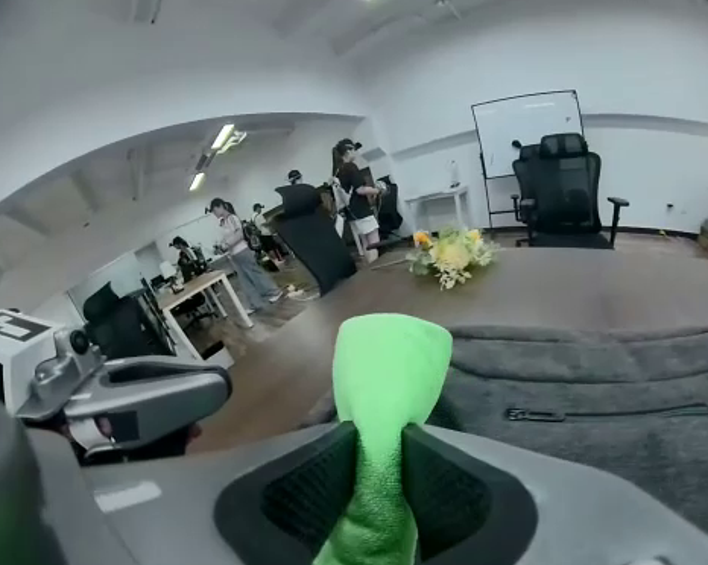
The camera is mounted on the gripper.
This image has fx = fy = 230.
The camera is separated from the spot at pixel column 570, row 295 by 0.3 m.
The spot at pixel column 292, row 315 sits 2.6 m from the camera.
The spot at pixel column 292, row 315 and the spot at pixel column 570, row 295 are 2.6 m apart.
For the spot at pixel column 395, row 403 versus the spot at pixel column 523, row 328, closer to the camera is the spot at pixel column 395, row 403.
